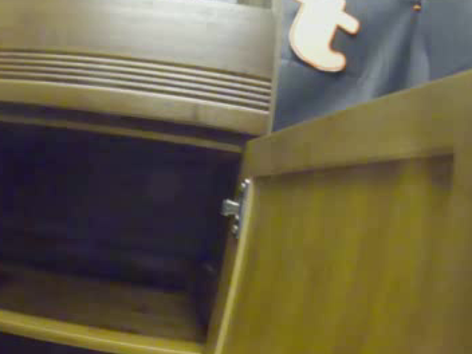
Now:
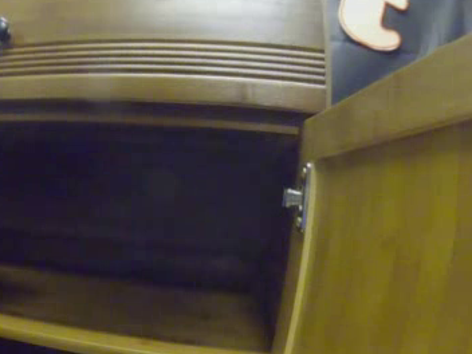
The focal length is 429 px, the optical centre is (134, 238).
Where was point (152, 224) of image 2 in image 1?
[95, 222]
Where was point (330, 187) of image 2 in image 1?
[264, 201]
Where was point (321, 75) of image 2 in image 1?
[266, 102]
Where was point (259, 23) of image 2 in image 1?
[217, 50]
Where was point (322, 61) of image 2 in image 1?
[269, 88]
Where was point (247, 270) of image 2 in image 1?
[183, 268]
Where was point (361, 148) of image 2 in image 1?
[292, 172]
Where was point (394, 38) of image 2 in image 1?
[340, 60]
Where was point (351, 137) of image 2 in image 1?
[285, 162]
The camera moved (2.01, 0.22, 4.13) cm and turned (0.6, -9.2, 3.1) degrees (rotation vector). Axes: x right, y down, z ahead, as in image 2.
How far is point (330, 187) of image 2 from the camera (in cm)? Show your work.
Same point in image 1: (264, 201)
Lens distortion: too large to triangulate
Depth ≈ 25.1 cm
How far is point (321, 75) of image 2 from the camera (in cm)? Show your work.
Same point in image 1: (266, 102)
Lens distortion: too large to triangulate
Depth ≈ 29.0 cm
